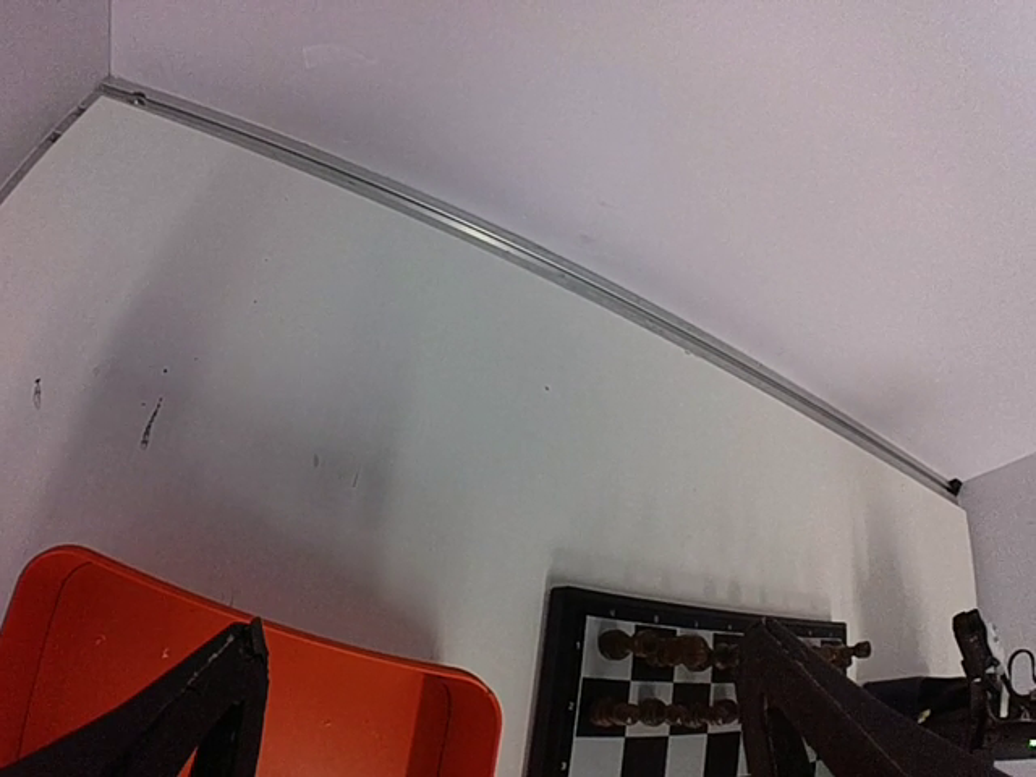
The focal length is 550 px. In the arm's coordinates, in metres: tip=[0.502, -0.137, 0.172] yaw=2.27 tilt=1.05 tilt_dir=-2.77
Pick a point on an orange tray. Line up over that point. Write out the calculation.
Orange tray: pixel (94, 630)
Where the gripper would land: (353, 657)
Error right in the picture ≈ -0.103 m
Error up in the picture ≈ -0.007 m (as if seen from straight overhead; perspective puts the point's pixel above the landing spot)
Picture right, in the arm's axes = (cos(yaw), sin(yaw)) = (cos(2.27), sin(2.27)) = (-0.644, 0.765)
Picture up, in the arm's axes = (-sin(yaw), cos(yaw)) = (-0.765, -0.644)
Move = error right × picture right + error up × picture up = -0.103 × (-0.644, 0.765) + (-0.007) × (-0.765, -0.644) = (0.072, -0.074) m
New position = tip + move = (0.502, -0.137) + (0.072, -0.074) = (0.574, -0.211) m
Distance to move = √(0.072² + (-0.074)²) = 0.103 m
Already lined up (within 0.02 m)? 0.103 ≥ 0.02, so no
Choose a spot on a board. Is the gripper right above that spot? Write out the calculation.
Board: pixel (570, 745)
Where the gripper would land: (353, 657)
Error right in the picture ≈ 0.119 m
Error up in the picture ≈ -0.043 m
Picture right, in the arm's axes = (cos(yaw), sin(yaw)) = (cos(2.27), sin(2.27)) = (-0.644, 0.765)
Picture up, in the arm's axes = (-sin(yaw), cos(yaw)) = (-0.765, -0.644)
Move = error right × picture right + error up × picture up = 0.119 × (-0.644, 0.765) + (-0.043) × (-0.765, -0.644) = (-0.044, 0.119) m
New position = tip + move = (0.502, -0.137) + (-0.044, 0.119) = (0.458, -0.018) m
Distance to move = √((-0.044)² + 0.119²) = 0.127 m
Lined up (within 0.02 m)? 0.127 ≥ 0.02, so no
